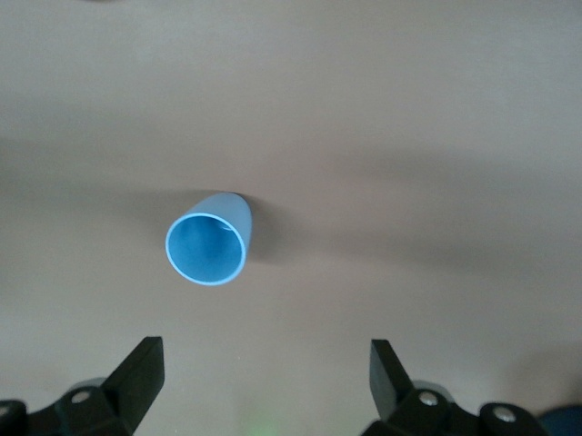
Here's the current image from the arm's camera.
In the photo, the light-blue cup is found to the left of the gripper.
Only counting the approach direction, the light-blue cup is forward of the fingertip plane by 25 centimetres.
